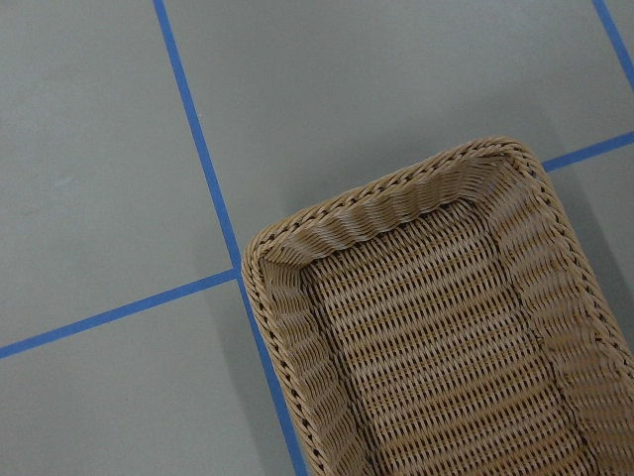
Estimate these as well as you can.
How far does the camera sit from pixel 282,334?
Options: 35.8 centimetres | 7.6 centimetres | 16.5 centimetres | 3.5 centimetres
35.8 centimetres
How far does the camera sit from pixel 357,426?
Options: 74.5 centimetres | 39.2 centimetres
39.2 centimetres
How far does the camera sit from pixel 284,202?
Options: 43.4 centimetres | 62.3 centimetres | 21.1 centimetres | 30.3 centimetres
43.4 centimetres
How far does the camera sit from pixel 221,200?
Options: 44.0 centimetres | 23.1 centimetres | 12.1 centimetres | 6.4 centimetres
44.0 centimetres
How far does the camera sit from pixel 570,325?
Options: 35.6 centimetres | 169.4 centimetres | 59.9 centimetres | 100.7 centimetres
35.6 centimetres
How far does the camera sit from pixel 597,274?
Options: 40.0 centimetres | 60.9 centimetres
40.0 centimetres
